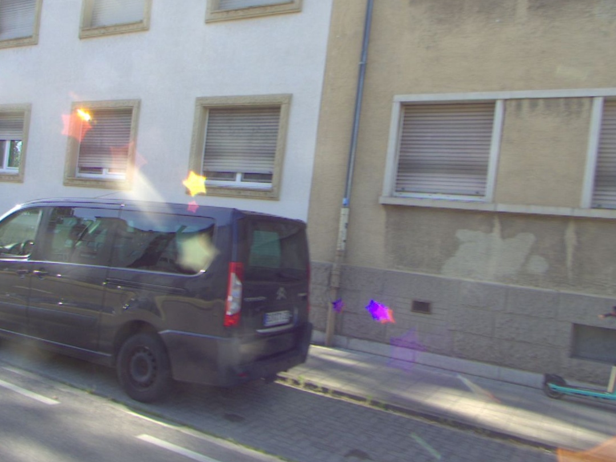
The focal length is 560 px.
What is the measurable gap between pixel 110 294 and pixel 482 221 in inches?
207

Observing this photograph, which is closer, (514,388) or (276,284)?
(276,284)

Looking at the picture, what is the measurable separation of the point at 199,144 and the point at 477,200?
5.09m

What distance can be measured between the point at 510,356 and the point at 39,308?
19.8 ft

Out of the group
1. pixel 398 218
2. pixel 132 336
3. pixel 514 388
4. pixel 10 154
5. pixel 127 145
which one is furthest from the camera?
pixel 10 154

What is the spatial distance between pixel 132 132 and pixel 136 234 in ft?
20.7

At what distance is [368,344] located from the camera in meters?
8.67

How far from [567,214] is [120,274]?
18.7 ft

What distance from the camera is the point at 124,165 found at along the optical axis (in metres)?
11.5

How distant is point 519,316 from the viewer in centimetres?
783

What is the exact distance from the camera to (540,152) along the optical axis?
799cm

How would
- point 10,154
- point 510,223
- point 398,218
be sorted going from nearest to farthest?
point 510,223, point 398,218, point 10,154

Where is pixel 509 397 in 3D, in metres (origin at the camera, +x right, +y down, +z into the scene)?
(2.41, 1.94, 6.90)

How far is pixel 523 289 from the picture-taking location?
785cm

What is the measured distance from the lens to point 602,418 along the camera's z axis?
6552 millimetres

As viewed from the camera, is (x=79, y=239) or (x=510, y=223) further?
(x=510, y=223)

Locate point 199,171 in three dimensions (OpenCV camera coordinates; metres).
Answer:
(-2.07, -1.08, 10.61)

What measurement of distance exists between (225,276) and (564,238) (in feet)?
16.1

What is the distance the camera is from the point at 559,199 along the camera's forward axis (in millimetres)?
7832

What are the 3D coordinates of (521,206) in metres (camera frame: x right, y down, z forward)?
(2.86, -0.31, 7.91)

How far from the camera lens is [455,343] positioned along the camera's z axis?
8137 millimetres

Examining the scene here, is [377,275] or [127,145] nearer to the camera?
[377,275]

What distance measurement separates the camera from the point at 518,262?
7.96 metres
